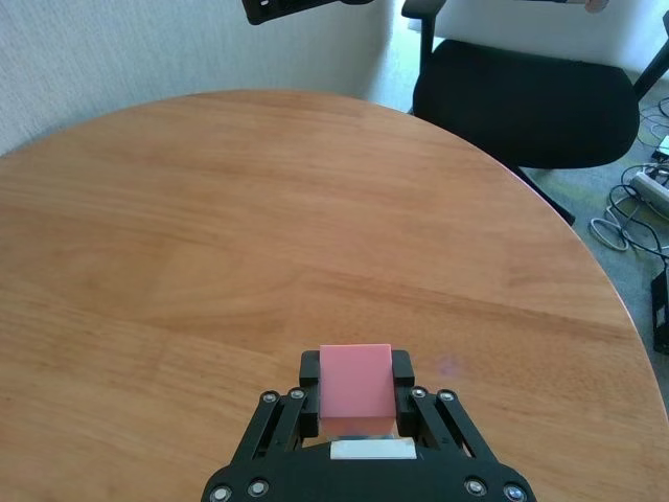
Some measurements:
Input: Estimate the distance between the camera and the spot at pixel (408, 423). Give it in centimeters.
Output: 14.3 centimeters
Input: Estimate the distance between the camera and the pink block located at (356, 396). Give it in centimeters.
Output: 15.9 centimeters
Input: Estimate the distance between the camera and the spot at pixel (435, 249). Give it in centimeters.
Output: 32.4 centimeters
